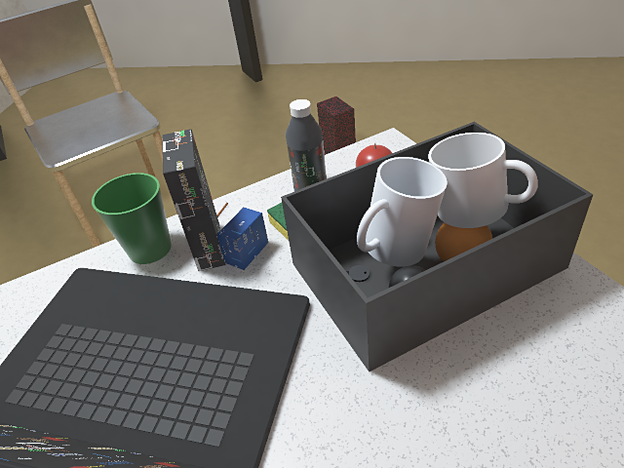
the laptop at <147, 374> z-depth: 58.5 cm.
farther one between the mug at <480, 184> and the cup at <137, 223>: The cup.
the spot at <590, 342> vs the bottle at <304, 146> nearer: The spot at <590, 342>.
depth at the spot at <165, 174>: 60.6 cm.
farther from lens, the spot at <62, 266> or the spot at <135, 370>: The spot at <62, 266>.
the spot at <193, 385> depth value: 56.9 cm.
